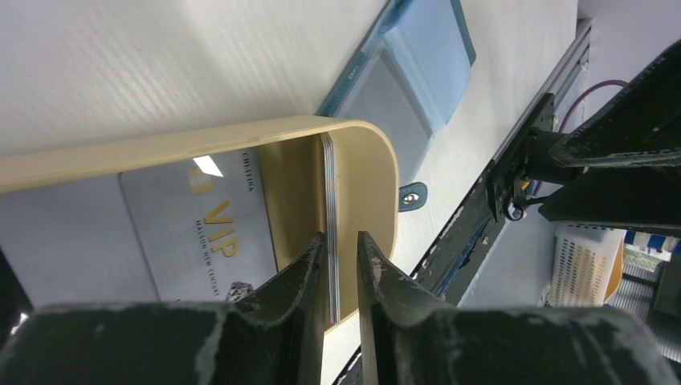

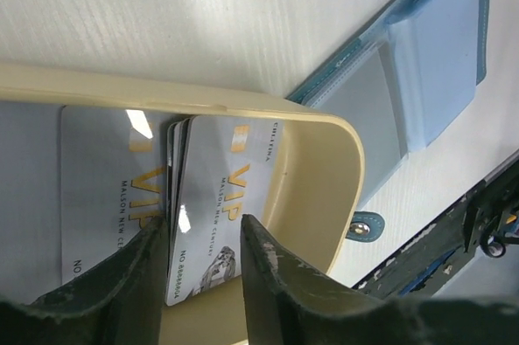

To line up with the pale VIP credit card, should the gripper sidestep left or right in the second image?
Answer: left
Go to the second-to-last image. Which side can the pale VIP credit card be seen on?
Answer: left
